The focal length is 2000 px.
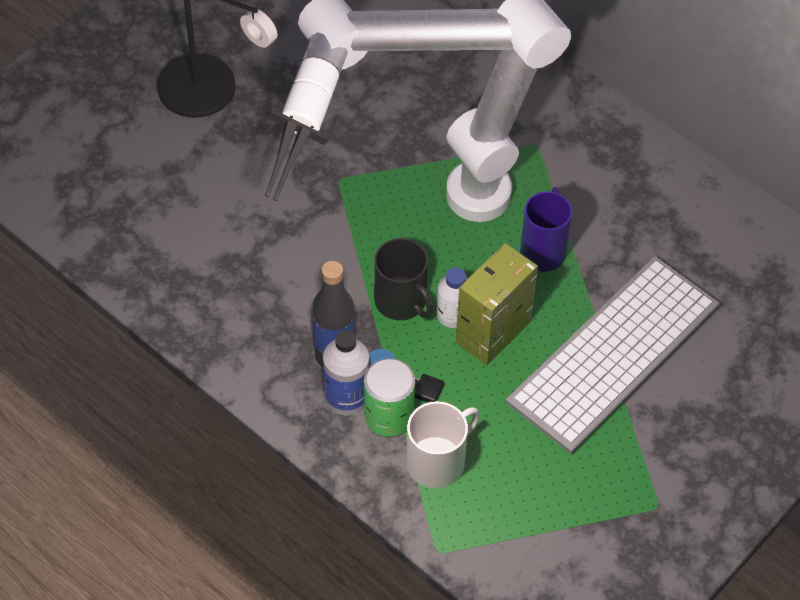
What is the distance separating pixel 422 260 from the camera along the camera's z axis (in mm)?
3052

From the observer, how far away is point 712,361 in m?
3.055

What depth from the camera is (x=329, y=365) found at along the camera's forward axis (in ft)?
9.523

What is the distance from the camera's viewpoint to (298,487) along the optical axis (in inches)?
154.48

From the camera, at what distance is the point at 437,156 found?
10.700ft

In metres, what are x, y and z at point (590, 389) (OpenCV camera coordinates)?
(0.287, 0.135, 3.008)

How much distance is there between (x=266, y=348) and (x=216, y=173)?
344mm

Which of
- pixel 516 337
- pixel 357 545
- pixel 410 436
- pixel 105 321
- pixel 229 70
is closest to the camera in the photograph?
pixel 410 436

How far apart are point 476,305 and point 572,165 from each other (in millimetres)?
426

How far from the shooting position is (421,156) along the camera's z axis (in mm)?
3261

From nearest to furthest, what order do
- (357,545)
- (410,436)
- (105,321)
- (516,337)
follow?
1. (410,436)
2. (516,337)
3. (357,545)
4. (105,321)

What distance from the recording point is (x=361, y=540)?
3863mm

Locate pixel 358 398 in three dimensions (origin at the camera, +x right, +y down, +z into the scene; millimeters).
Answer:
(-61, 146, 2963)

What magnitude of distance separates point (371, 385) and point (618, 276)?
1.582 feet

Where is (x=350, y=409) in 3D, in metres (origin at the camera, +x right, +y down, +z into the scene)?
(-0.074, 0.163, 2.981)

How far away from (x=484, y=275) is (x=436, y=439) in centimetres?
25.4

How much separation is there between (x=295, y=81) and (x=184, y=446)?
1214 millimetres

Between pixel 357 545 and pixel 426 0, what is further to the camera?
pixel 357 545

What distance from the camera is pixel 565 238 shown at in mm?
3088

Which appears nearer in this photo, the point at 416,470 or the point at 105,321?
the point at 416,470

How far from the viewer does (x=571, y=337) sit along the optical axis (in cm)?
305.8

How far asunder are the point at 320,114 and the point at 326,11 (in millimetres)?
167

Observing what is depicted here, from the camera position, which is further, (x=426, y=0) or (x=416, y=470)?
(x=426, y=0)
